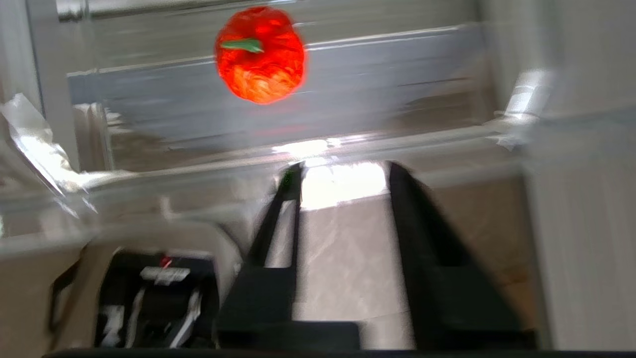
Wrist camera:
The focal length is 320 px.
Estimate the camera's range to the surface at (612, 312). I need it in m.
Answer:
0.263
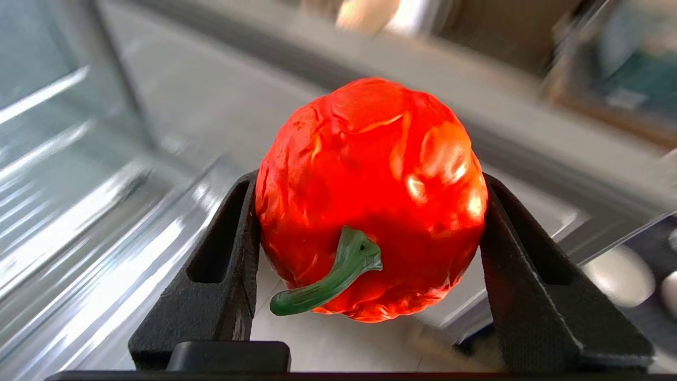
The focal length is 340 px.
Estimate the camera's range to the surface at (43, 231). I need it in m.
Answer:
0.495
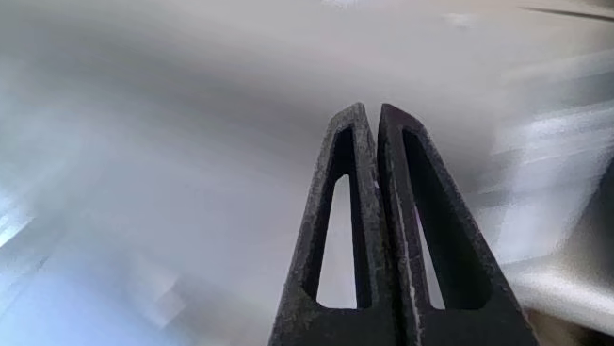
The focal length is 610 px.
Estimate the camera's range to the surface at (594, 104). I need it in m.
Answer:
0.550
